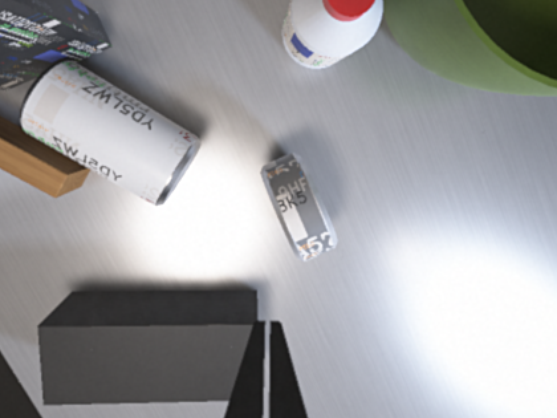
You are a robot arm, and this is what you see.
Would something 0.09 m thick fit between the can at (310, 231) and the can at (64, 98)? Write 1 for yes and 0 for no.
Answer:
0
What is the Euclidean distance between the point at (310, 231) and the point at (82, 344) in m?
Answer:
0.20 m
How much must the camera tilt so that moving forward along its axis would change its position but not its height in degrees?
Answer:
76°
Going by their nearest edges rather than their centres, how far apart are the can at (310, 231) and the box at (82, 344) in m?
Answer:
0.06 m
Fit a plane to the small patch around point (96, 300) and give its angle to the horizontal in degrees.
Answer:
90°
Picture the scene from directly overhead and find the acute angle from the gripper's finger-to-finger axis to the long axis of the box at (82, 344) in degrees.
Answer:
0°
